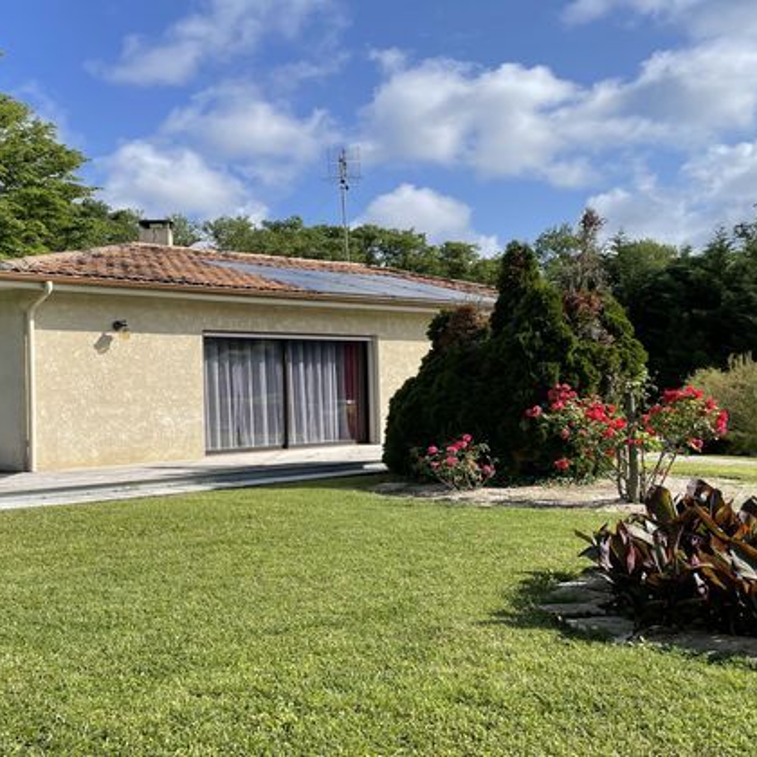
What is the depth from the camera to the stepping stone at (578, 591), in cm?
517.6
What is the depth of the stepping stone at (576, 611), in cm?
481.2
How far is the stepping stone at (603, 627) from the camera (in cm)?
450.4
